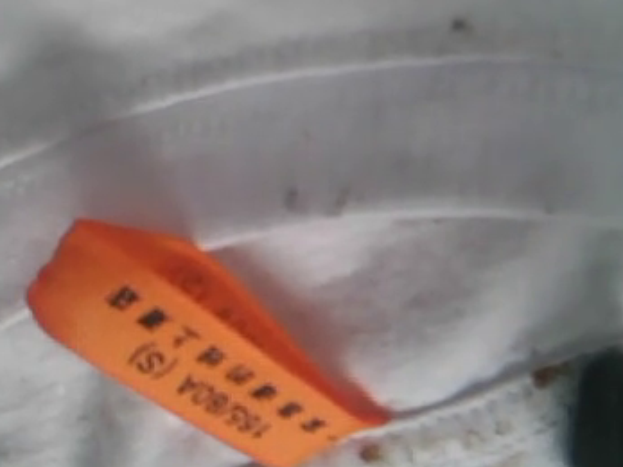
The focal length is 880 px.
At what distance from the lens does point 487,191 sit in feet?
0.330

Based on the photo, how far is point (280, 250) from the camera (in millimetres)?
104

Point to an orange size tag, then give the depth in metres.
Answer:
[200,351], 0.104 metres

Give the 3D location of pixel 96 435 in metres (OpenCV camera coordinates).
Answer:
(-0.030, 0.028, 0.125)

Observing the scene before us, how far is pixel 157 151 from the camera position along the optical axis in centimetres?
9.4

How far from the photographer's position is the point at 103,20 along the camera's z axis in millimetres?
85

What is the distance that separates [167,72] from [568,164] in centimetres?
4.6

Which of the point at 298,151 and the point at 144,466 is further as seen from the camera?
the point at 144,466

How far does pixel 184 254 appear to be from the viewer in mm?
101

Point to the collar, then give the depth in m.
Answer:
(377,151), 0.095 m

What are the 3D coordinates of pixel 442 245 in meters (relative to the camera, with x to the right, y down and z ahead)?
(0.015, 0.001, 0.106)

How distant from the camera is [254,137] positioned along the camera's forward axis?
0.304ft

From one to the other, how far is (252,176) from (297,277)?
0.056ft

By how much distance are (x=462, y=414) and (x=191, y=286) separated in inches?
1.75

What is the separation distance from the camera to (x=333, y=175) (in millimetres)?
94

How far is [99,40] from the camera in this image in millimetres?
87

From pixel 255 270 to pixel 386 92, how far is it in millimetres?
27
